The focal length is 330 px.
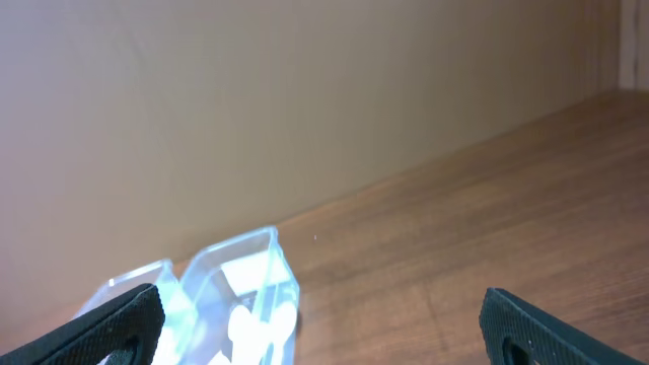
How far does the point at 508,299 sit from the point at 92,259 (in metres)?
0.824

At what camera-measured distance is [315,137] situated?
1.997ft

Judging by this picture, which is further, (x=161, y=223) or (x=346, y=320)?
(x=161, y=223)

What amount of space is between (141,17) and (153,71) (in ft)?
0.265

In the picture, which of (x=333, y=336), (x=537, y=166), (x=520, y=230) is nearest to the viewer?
(x=333, y=336)

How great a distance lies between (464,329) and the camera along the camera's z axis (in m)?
0.318

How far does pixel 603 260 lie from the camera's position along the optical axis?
0.323m

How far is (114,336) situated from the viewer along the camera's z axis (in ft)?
0.240

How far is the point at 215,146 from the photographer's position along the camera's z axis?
0.605m

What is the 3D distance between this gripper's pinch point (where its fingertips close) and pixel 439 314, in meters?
0.297

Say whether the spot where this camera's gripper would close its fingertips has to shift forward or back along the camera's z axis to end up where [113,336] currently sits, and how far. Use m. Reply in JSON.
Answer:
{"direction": "back", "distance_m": 0.022}

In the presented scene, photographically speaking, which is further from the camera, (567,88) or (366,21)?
(567,88)

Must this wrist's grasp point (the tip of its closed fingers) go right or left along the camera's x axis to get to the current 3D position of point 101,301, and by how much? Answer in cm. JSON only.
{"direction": "left", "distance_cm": 32.3}

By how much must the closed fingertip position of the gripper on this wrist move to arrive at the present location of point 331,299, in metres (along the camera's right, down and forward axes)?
(0.013, 0.118, 0.331)

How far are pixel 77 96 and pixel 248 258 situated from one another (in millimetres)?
411

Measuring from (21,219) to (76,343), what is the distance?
800 mm

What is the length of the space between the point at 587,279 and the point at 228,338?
40.8 cm

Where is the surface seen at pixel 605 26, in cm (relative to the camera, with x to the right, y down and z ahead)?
(48.3, -26.2, 55.5)

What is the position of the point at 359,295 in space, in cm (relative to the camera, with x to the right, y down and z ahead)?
(4.8, 14.3, 41.2)

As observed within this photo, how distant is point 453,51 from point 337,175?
30.0cm

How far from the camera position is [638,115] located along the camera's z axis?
508mm

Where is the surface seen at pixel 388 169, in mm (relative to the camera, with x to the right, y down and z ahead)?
(132, -22, 646)

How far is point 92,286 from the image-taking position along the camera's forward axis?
2.381 feet

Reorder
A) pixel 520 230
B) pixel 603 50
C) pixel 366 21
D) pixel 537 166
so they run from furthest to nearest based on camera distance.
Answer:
pixel 603 50
pixel 366 21
pixel 537 166
pixel 520 230

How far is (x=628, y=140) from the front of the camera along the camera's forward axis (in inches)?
18.35

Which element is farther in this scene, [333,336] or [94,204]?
[94,204]

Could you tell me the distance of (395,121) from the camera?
60.4 centimetres
